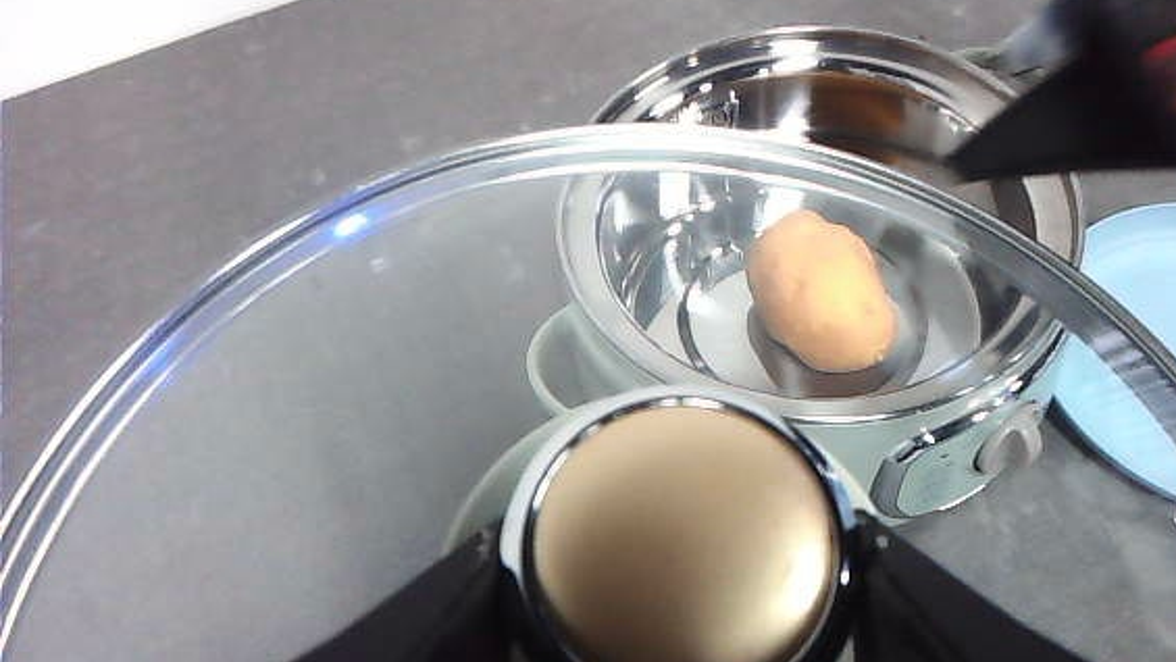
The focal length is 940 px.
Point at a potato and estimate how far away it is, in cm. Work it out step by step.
Position in the image: (812, 273)
Edges: (786, 218), (853, 370)
Size in the image = √((853 − 786)² + (370 − 218)²) = 166 px
Actual size ≈ 8.4 cm
Distance from the camera = focal length × actual size / size in the image = 940 × 8.4 / 166 = 47.6 cm
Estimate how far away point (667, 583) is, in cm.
10.6
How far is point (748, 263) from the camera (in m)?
0.491
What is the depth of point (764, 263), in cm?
47.0
